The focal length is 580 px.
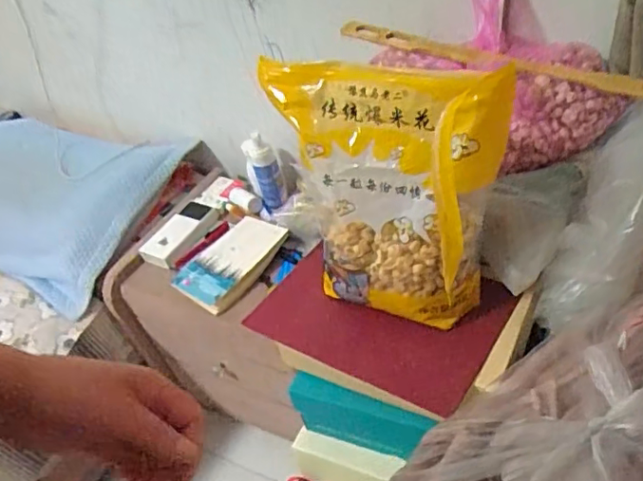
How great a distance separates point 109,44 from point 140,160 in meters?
0.258

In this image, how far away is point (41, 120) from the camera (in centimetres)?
156.6

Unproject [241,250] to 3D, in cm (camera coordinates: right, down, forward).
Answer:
(-14.1, 1.9, 108.2)

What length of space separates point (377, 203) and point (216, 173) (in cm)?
73.7

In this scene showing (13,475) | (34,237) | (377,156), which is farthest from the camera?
(34,237)

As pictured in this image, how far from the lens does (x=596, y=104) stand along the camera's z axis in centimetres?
66.8

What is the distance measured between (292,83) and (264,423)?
0.826 m

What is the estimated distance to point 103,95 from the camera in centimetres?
142.9

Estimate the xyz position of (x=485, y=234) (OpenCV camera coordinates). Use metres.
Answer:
(0.199, -0.007, 0.675)

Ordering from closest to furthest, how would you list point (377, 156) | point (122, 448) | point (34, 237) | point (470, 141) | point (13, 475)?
point (122, 448) < point (470, 141) < point (377, 156) < point (13, 475) < point (34, 237)

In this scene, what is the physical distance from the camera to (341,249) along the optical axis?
692mm

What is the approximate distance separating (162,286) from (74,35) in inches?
24.99

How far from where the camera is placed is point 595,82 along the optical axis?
2.169 feet

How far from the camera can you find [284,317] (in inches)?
30.21

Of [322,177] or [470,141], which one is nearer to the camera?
[470,141]

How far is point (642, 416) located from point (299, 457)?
0.945 meters

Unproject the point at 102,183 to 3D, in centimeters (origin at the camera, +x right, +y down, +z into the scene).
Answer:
(-45.3, -12.0, 128.7)

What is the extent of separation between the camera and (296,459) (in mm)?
1272

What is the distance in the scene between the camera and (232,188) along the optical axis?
1.247 meters

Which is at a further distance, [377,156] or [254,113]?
[254,113]

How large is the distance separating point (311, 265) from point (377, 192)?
20.6cm

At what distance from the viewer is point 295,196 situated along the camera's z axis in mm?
1126

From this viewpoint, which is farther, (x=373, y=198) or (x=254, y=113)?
(x=254, y=113)
